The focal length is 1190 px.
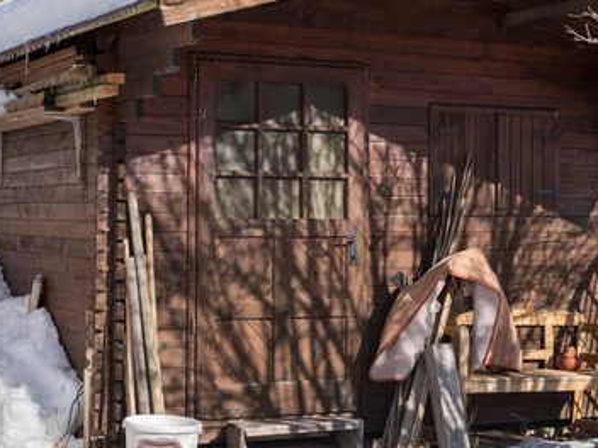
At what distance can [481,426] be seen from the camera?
841 cm

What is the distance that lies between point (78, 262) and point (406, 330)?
7.16 ft

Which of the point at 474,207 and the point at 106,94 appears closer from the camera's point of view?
the point at 106,94

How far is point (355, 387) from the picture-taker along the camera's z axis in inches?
310

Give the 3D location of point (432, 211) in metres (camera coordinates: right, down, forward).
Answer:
(0.92, -0.09, 8.18)

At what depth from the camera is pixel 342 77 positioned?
778cm

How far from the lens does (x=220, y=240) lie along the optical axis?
7470mm

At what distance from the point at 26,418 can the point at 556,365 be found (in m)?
3.66

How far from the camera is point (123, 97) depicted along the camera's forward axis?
7.08 m

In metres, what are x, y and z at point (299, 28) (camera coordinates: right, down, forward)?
(0.01, -1.27, 7.65)

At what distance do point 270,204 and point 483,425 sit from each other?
227 cm

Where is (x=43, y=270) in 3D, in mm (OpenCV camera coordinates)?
(-1842, 336, 8646)

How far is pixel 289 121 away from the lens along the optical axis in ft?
25.1

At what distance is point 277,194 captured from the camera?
7.63 metres

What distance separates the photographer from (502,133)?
838cm

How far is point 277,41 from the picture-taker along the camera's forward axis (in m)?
7.58

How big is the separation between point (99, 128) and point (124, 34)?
586 millimetres

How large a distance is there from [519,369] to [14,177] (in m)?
4.23

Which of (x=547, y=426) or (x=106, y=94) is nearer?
(x=106, y=94)

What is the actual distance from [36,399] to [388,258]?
246 centimetres

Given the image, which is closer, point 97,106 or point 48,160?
point 97,106
